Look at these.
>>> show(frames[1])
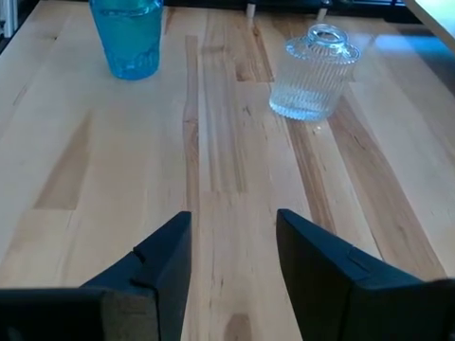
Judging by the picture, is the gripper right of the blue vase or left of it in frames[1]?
right
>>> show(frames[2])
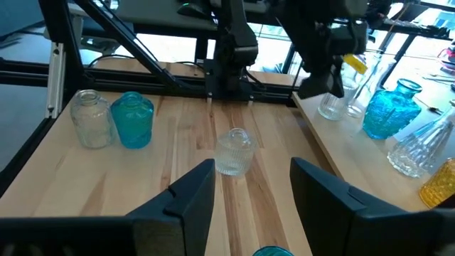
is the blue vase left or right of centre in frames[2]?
left
